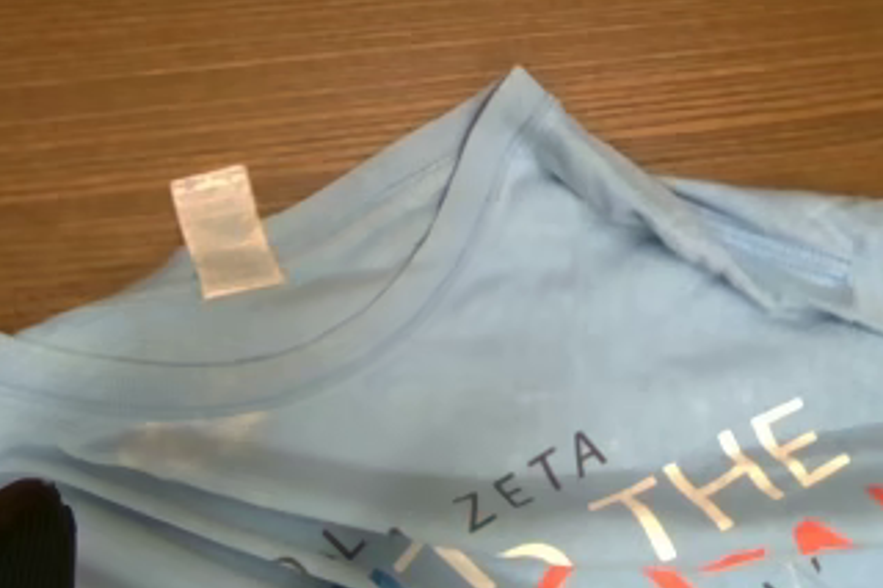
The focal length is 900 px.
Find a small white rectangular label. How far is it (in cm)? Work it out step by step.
Pixel: (213, 197)
Edge pixels: (205, 175), (245, 287)
Apparent span = √((245 − 205)² + (287 − 175)²) = 119 px
Physical span ≈ 4.3 cm
Depth = focal length × physical span / apparent span = 900 × 4.3 / 119 = 32.5 cm
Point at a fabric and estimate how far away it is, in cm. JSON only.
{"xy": [533, 465], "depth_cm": 31.9}
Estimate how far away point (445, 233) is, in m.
0.327
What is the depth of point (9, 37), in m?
0.320
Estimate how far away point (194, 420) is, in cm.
30.2
